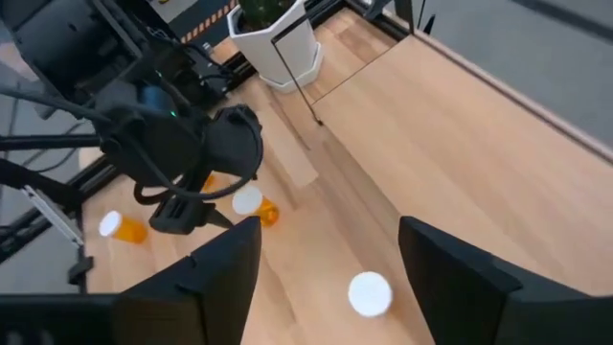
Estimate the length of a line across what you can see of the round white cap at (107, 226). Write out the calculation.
Real size ≈ 4.9 cm
Edges: (100, 235), (119, 213)
Size in the image = √((119 - 100)² + (235 - 213)²) = 29 px
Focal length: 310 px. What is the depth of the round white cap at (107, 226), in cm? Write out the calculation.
Distance = focal length × real size / size in the image = 310 × 4.9 / 29 = 52.4 cm
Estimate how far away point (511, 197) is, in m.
0.33
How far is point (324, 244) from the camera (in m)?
0.44
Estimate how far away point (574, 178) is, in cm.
32.1
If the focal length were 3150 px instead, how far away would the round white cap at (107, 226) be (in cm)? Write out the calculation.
Distance = focal length × real size / size in the image = 3150 × 4.9 / 29 = 532.2 cm
